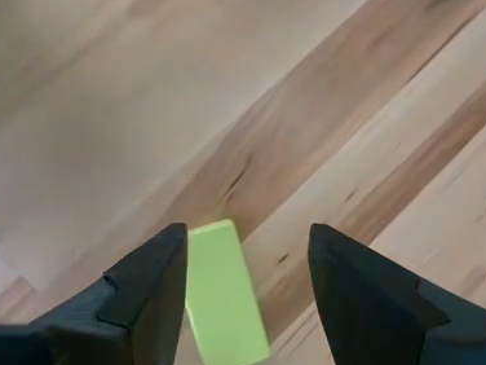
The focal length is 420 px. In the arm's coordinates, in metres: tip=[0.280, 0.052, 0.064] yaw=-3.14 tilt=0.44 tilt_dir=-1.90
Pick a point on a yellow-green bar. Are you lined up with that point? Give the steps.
Yellow-green bar: pixel (222, 298)
Spot straight below the gripper: (215, 226)
Offset right in the image ≈ 0.003 m
Offset up in the image ≈ -0.031 m
Image right, in the arm's axes = (cos(yaw), sin(yaw)) = (cos(-3.14), sin(-3.14)) = (-1.000, -0.002)
Image up, in the arm's axes = (-sin(yaw), cos(yaw)) = (0.002, -1.000)
Move = offset right × image right + offset up × image up = 0.003 × (-1.000, -0.002) + (-0.031) × (0.002, -1.000) = (-0.003, 0.031) m
New position = tip + move = (0.280, 0.052) + (-0.003, 0.031) = (0.277, 0.083) m
Distance to move = √((-0.003)² + 0.031²) = 0.031 m
Lined up (within 0.02 m)? 0.031 ≥ 0.02, so no
